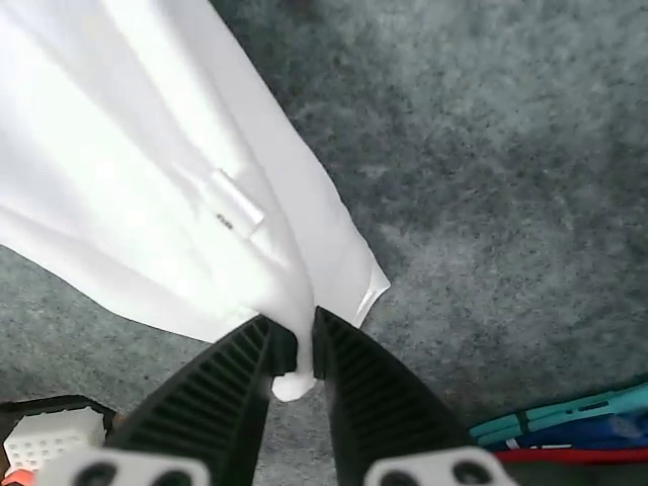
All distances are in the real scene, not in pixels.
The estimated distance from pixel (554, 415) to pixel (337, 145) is 6.1 inches.
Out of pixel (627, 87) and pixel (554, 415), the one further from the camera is pixel (554, 415).
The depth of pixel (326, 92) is 5.8 inches.
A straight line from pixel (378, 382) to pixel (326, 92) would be 3.7 inches long.
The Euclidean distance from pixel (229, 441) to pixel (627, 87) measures 5.7 inches.
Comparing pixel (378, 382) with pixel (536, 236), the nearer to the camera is pixel (378, 382).
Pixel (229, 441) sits 3.3 inches from the camera.
